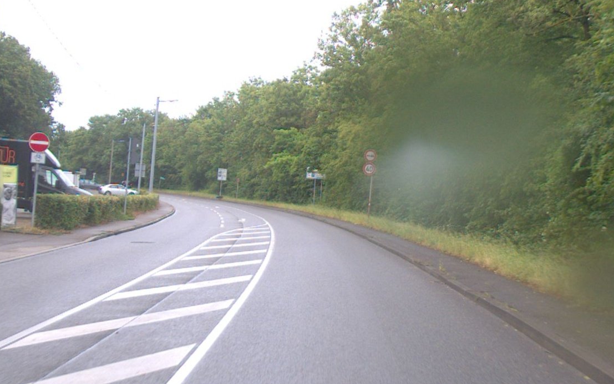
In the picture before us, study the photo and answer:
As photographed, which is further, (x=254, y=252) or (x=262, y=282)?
(x=254, y=252)

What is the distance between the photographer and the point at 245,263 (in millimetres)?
20508

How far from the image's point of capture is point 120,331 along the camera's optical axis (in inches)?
403

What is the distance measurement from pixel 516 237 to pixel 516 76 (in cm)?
726

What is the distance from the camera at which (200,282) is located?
1602 cm

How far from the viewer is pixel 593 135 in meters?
15.1

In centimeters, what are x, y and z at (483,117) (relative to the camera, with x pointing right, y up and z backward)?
(628, 251, -3149)

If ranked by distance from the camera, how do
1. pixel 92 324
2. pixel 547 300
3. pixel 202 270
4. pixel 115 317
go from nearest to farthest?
1. pixel 92 324
2. pixel 115 317
3. pixel 547 300
4. pixel 202 270

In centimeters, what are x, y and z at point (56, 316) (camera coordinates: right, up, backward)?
(-310, -148, -1138)

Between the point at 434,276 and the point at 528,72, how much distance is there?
10.5 m

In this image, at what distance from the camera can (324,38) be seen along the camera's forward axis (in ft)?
243

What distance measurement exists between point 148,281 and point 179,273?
1.46 m

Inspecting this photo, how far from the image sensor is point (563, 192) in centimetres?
1925

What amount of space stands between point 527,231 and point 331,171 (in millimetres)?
44954

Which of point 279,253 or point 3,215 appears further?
point 3,215

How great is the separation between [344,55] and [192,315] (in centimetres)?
6064

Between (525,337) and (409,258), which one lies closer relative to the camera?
(525,337)

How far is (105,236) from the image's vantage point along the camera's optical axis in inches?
1172

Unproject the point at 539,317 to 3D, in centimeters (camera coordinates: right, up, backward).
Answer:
(282, -145, -1070)

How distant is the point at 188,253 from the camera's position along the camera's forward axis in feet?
79.1

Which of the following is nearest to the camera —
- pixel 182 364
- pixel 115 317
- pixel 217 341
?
pixel 182 364

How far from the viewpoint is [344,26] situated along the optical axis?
240 feet

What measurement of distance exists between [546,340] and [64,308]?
6411 millimetres
